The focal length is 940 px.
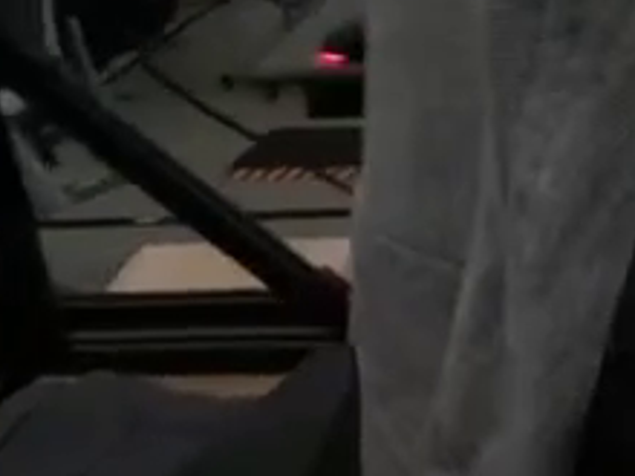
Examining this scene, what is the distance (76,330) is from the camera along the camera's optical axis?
0.637 metres

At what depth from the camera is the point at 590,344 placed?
9.1 centimetres

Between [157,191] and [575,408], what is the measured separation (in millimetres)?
510

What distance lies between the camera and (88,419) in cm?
46.6

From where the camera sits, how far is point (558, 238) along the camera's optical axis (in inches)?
3.50

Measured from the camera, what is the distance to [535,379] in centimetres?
9.2

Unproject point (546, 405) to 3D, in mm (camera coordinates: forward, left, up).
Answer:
(92, -23, -17)

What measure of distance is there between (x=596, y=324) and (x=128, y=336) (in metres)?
0.564

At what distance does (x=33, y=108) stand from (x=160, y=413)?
0.709 feet

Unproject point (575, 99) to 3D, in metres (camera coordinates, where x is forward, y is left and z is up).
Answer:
(0.087, -0.024, 0.013)

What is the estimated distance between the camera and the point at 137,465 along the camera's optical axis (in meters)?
0.412

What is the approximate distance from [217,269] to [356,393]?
23.94 inches

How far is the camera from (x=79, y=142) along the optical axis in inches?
22.47

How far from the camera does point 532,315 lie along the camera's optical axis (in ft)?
0.297

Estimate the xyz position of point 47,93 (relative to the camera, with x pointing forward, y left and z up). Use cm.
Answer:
(55.6, 15.6, 8.4)

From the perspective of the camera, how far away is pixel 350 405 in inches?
3.60
